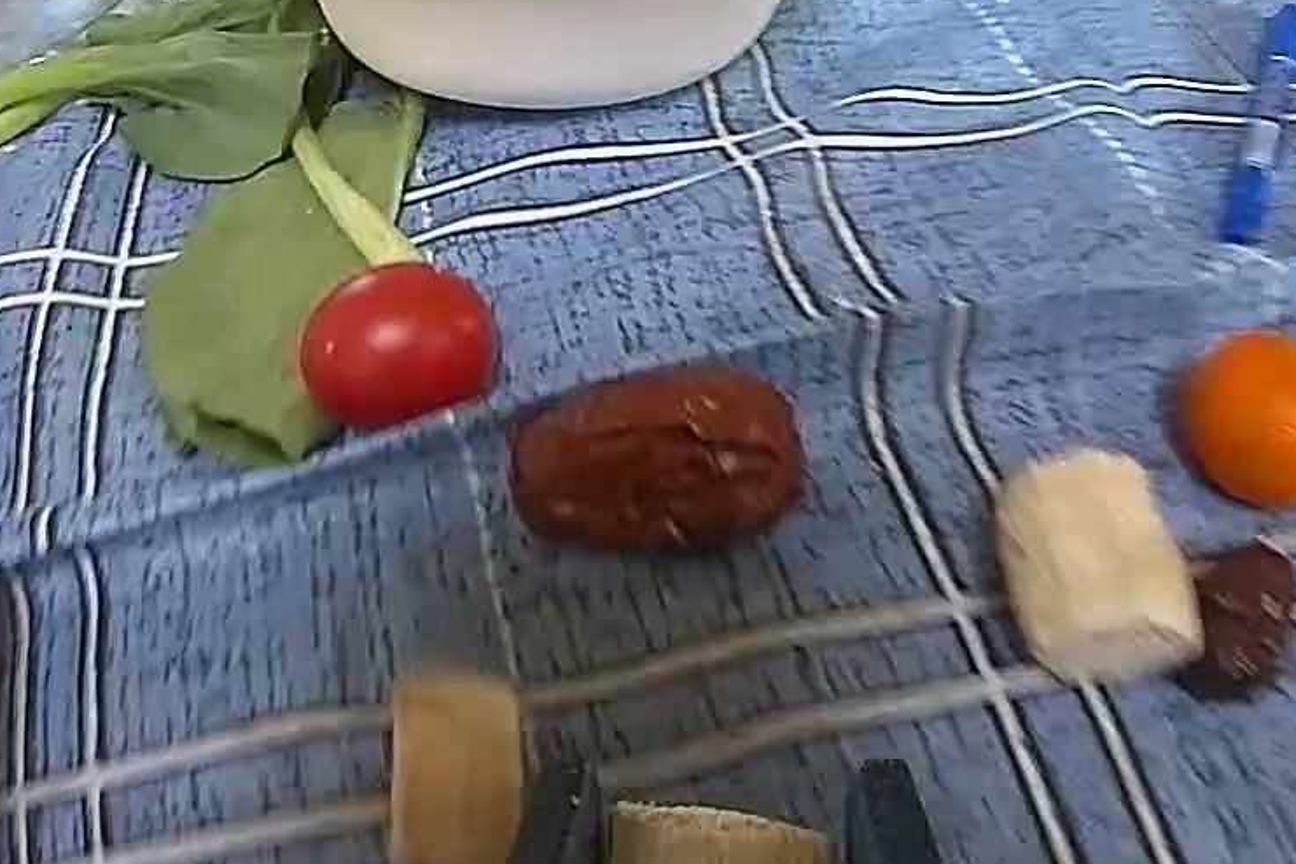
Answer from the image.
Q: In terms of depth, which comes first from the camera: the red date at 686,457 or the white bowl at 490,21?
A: the red date
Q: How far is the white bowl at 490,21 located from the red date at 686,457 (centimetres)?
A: 10.8 cm
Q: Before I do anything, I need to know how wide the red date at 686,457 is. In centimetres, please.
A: 2.6 cm
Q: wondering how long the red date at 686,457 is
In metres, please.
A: 0.044 m
